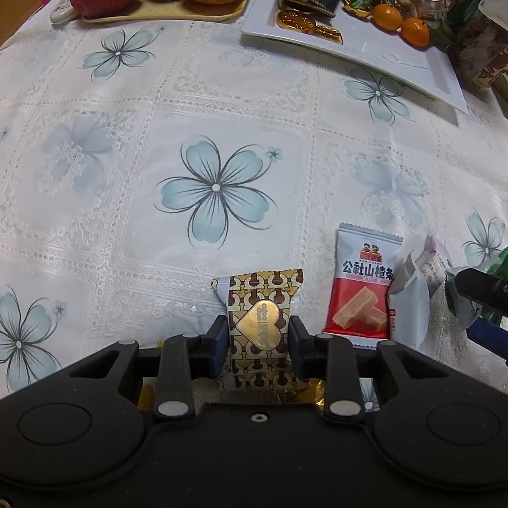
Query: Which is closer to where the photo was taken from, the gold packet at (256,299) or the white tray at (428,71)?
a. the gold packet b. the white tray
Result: a. the gold packet
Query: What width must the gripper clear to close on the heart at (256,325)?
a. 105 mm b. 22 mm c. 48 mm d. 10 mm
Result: b. 22 mm
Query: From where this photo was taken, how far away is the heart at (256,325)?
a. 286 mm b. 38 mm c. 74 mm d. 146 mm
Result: d. 146 mm
